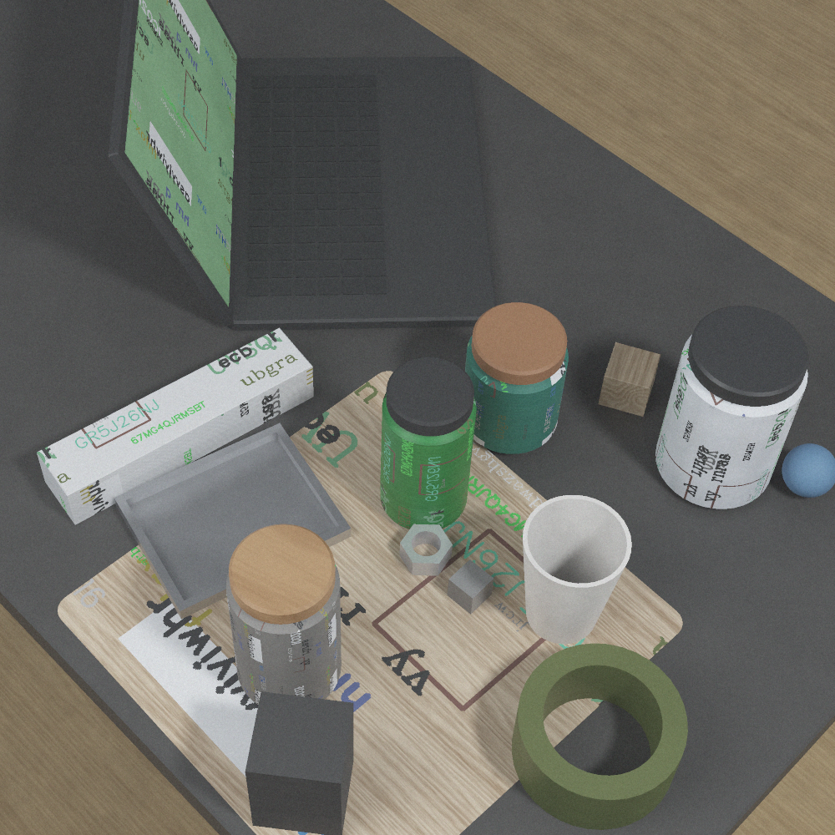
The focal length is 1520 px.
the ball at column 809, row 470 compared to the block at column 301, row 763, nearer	block
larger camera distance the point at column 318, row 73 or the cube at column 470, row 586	point at column 318, row 73
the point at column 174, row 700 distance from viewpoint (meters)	1.011
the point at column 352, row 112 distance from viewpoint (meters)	1.341
